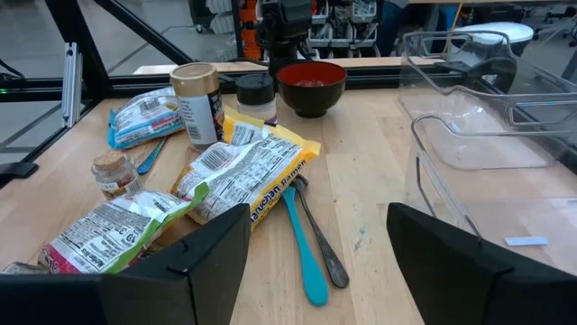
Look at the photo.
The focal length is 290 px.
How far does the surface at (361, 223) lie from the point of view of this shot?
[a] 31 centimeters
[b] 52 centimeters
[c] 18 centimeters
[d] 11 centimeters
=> a
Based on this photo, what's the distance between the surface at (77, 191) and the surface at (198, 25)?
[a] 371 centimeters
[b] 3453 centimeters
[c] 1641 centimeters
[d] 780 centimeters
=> a
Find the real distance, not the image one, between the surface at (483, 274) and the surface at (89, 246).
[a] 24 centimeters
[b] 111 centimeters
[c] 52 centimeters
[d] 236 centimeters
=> a
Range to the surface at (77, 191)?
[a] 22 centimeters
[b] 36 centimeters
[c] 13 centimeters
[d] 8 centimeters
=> b
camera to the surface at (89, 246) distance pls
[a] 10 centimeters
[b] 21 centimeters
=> b
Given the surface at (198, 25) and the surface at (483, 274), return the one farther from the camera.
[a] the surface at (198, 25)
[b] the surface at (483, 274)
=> a
